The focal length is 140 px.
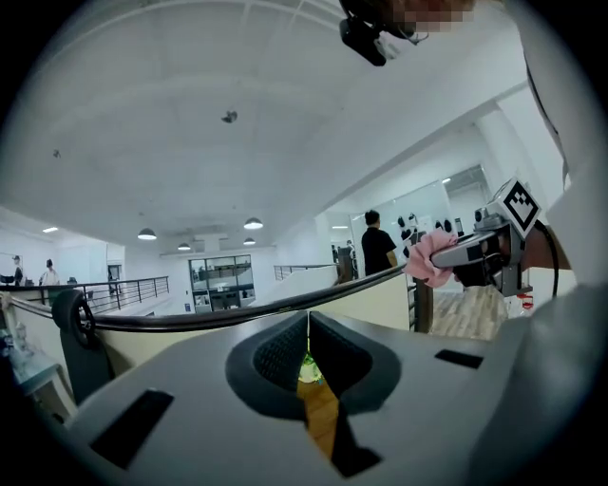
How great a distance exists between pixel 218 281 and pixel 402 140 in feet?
22.893

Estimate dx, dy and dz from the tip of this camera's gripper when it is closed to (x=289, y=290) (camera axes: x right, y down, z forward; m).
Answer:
(-0.271, 0.742, 2.082)

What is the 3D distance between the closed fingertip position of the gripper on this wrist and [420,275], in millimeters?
190

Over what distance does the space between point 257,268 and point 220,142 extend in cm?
457.5

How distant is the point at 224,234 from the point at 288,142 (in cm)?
454.3

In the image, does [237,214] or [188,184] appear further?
[237,214]

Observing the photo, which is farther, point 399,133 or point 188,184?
point 188,184

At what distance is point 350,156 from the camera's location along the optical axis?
1946mm

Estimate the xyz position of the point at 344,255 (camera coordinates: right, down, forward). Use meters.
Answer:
(0.738, 0.285, 2.683)

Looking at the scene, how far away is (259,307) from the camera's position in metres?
0.561

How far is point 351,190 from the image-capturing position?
2201 mm

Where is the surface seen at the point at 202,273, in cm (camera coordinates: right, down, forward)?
(-438.1, 140.2, 524.9)

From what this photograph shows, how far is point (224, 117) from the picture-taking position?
1.220 m

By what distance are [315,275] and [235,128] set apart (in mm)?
3059

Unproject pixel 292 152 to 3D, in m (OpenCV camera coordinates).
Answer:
(-0.318, -2.060, 3.000)

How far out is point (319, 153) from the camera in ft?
8.649

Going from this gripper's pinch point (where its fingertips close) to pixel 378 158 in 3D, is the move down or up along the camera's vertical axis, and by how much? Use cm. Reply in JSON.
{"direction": "up", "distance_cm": 107.8}

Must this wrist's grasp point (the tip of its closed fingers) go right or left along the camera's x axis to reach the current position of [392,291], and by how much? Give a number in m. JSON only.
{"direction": "right", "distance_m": 0.561}

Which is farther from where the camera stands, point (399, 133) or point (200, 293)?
point (200, 293)

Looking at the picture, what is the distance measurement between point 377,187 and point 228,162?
3803 mm

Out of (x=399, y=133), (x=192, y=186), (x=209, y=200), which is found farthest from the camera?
(x=209, y=200)

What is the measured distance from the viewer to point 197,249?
17.353ft

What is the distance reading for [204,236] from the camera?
17.266ft

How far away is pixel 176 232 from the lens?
462.7cm

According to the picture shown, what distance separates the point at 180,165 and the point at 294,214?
10.286 ft

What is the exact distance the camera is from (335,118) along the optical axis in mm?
2062

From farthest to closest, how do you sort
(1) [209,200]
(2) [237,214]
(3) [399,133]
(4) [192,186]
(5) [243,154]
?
(2) [237,214] → (1) [209,200] → (4) [192,186] → (5) [243,154] → (3) [399,133]
